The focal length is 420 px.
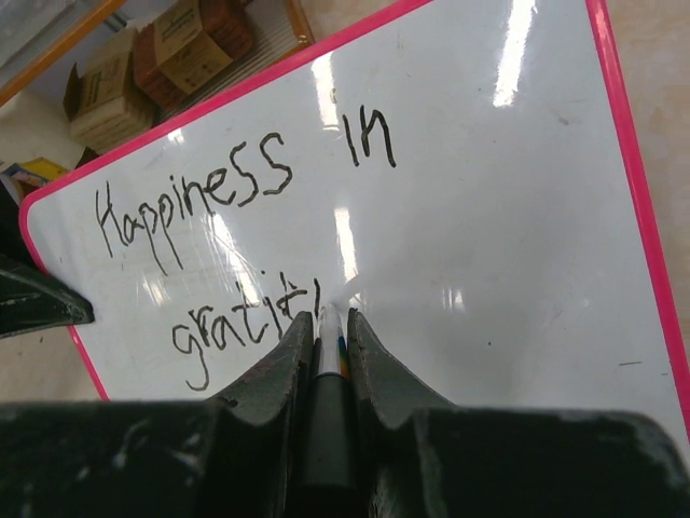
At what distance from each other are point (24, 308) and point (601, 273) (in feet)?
1.12

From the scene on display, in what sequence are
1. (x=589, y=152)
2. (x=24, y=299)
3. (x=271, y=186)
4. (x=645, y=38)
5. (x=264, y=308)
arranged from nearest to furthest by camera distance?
(x=589, y=152) → (x=271, y=186) → (x=264, y=308) → (x=24, y=299) → (x=645, y=38)

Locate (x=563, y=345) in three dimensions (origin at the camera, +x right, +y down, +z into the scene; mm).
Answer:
(99, 38, 189)

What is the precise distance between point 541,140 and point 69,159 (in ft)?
2.01

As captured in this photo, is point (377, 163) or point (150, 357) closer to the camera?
point (377, 163)

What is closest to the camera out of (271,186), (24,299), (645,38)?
(271,186)

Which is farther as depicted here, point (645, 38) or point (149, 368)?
point (645, 38)

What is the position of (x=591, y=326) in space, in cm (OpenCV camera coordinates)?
(10.8, 2.8, 18.4)

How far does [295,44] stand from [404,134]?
352mm

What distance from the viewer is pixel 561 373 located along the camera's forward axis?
19.2 cm

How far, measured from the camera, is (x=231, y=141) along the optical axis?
0.22 m

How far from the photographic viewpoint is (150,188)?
243mm

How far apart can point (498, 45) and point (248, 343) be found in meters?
0.20

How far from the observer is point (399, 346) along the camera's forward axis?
0.709ft

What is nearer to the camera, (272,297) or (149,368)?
(272,297)

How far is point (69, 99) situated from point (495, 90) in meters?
0.59

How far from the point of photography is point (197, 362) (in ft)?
0.87

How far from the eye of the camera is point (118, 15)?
0.75 metres

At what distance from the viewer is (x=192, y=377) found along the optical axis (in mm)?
271

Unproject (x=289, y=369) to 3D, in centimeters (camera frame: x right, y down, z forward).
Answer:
(-1.2, 2.3, 9.1)

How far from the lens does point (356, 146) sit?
198 millimetres

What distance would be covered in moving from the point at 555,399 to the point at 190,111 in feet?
0.76

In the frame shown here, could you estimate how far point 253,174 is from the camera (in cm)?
21.9
